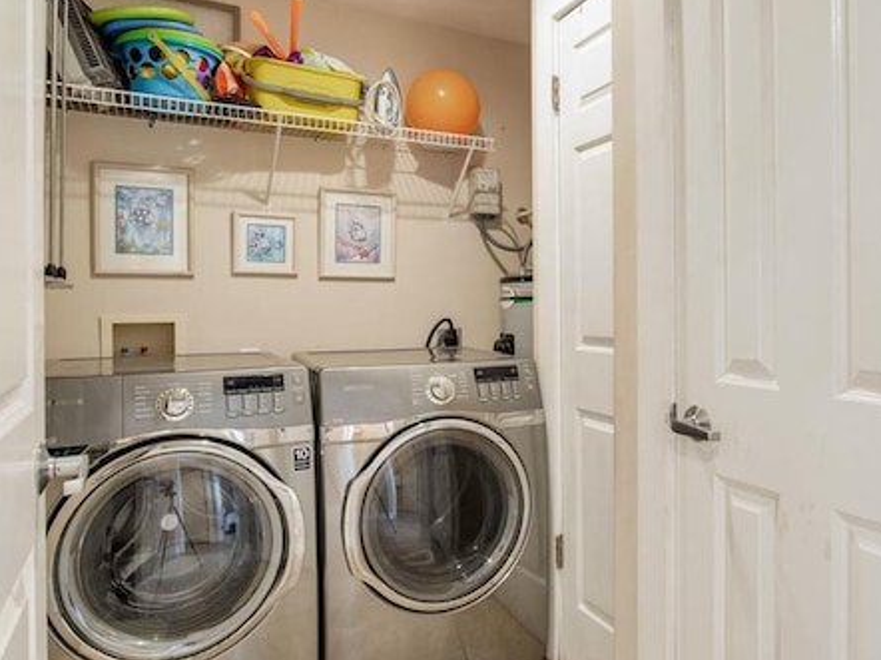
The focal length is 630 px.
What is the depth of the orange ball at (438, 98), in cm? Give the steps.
Opposite edges: (405, 102), (481, 102)
Real span parallel to the image plane ≈ 30.3 cm
Apparent span = 481 − 405 = 76 px
Depth = focal length × real span ÷ apparent span = 630 × 30.3 ÷ 76 = 251.2 cm
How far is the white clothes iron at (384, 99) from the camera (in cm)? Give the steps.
Opposite edges: (391, 67), (390, 130)
Real span parallel to the image plane ≈ 22.9 cm
Apparent span = √((391 − 390)² + (130 − 67)²) = 63 px
Depth = focal length × real span ÷ apparent span = 630 × 22.9 ÷ 63 = 229.0 cm
